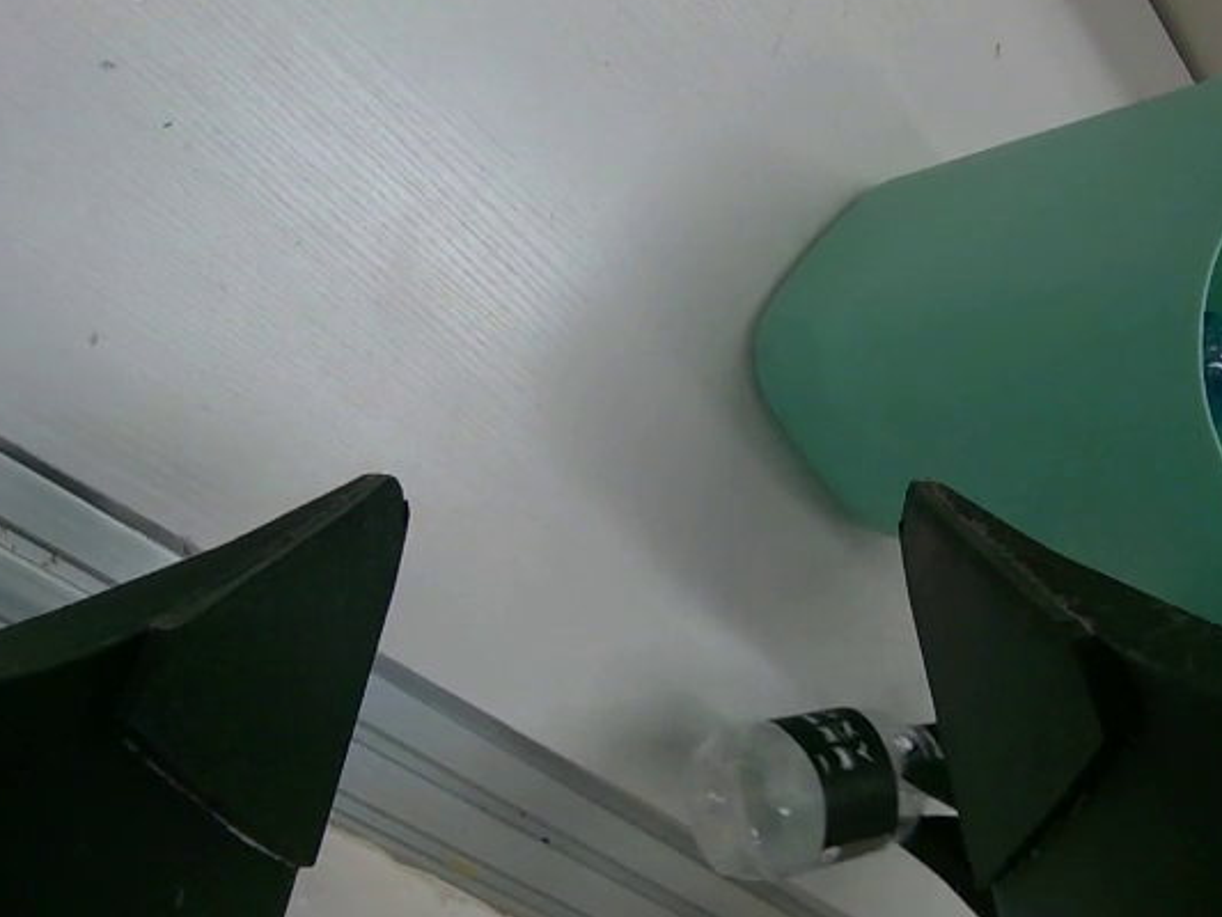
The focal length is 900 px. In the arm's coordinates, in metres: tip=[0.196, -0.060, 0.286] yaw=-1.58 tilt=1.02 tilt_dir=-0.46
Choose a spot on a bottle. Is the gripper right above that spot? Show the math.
Bottle: at (792, 796)
Going straight down, the gripper lands at: (293, 426)
Gap right in the image ≈ 0.162 m
Gap up in the image ≈ -0.150 m
Image right, in the arm's axes = (cos(yaw), sin(yaw)) = (cos(-1.58), sin(-1.58)) = (-0.009, -1.000)
Image up, in the arm's axes = (-sin(yaw), cos(yaw)) = (1.000, -0.009)
Move = gap right × image right + gap up × image up = 0.162 × (-0.009, -1.000) + (-0.150) × (1.000, -0.009) = (-0.151, -0.161) m
Target = tip + move = (0.196, -0.060) + (-0.151, -0.161) = (0.045, -0.221) m
Length of the move = √((-0.151)² + (-0.161)²) = 0.221 m
Lined up (within 0.02 m)? 0.221 ≥ 0.02, so no
